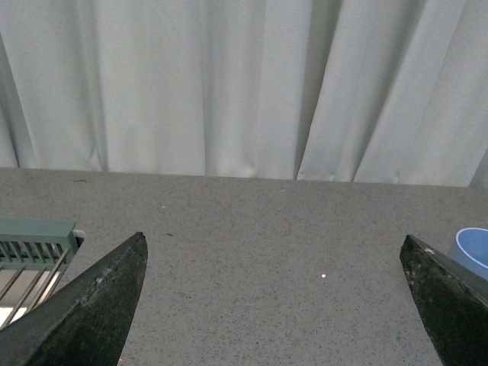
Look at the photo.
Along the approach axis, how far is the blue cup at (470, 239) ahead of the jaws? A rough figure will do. 23 cm.
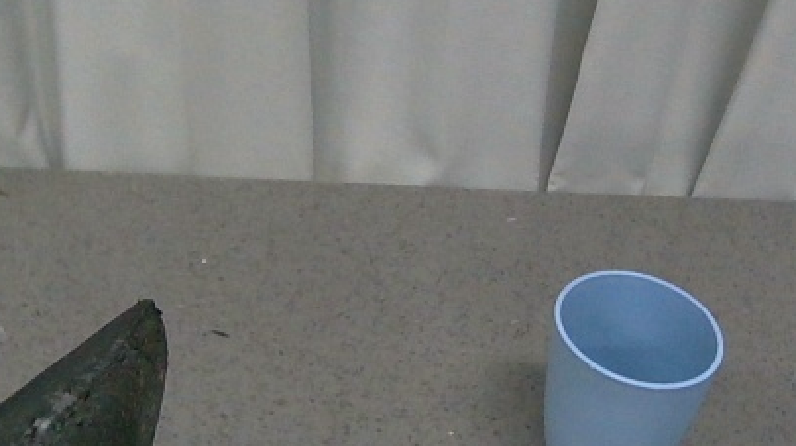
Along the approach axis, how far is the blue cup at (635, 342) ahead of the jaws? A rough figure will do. 24 cm.
